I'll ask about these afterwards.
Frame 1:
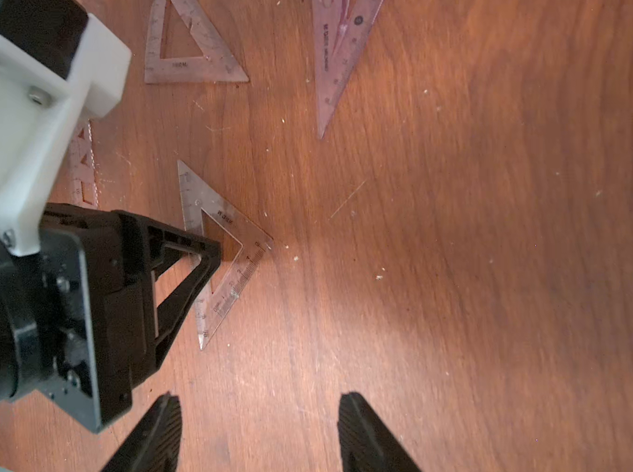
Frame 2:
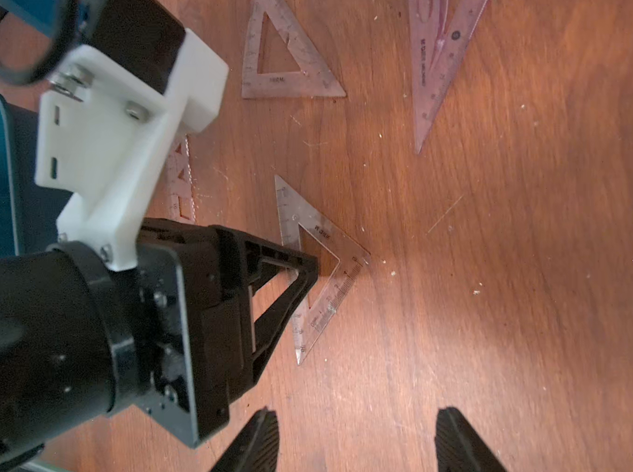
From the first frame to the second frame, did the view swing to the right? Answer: No.
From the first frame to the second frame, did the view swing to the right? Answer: No.
